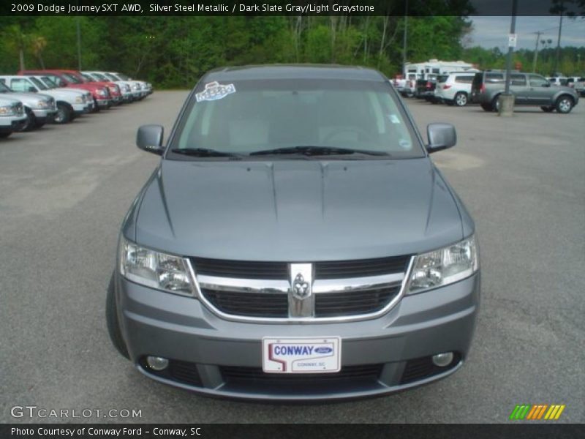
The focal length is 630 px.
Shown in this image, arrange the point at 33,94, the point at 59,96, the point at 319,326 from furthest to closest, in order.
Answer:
the point at 59,96 > the point at 33,94 > the point at 319,326

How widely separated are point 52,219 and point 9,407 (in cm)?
448

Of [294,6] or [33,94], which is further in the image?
[294,6]

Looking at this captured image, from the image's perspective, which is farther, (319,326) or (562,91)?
(562,91)

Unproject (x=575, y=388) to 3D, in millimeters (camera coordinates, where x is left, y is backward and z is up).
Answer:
(-1521, -3375, -911)

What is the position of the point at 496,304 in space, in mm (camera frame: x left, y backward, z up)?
(-1507, -4625, -623)

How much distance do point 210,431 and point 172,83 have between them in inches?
2592

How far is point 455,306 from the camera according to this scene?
287 centimetres

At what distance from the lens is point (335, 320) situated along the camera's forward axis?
270 centimetres

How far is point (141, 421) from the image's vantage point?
3.06 m

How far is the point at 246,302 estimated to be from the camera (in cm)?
273

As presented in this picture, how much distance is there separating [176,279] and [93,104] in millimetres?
23410

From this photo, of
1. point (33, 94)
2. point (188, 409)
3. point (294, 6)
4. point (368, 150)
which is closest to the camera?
point (188, 409)

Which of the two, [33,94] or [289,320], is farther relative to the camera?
[33,94]

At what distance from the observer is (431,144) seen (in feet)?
14.7

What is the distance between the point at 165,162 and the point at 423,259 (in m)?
1.81

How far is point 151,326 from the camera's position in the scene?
2783mm

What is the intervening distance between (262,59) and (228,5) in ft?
24.7

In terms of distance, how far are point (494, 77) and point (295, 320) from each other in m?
28.1

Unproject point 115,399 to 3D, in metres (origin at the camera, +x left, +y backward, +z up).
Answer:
(0.92, -3.26, -0.94)

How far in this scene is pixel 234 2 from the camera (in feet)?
207

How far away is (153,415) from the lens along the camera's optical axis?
10.2 feet

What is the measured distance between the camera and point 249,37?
7056 cm
